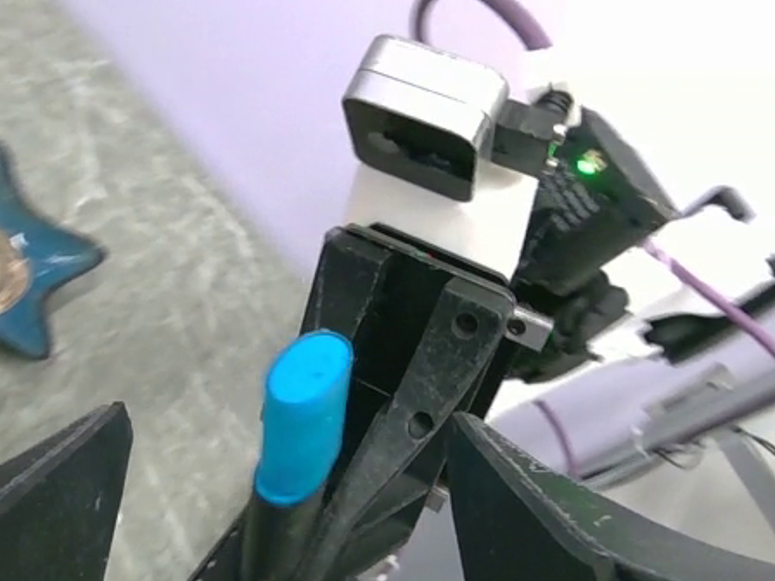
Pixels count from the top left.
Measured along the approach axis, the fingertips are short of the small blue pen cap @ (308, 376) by 0.7 centimetres.
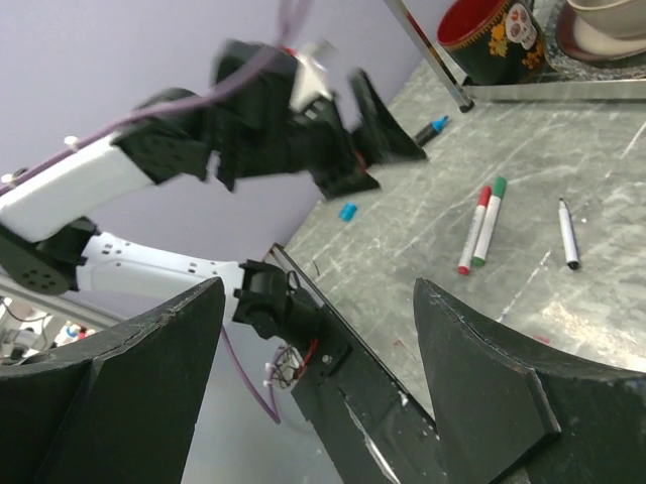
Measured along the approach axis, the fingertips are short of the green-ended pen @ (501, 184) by 29.1 centimetres.
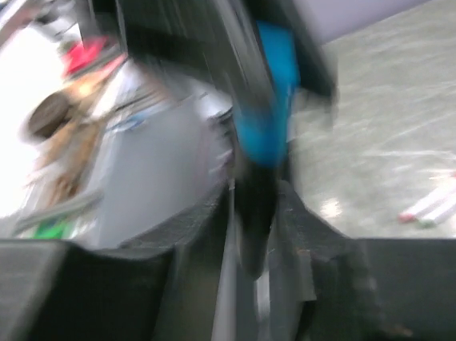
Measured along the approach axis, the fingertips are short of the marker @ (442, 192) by 14.3 centimetres.
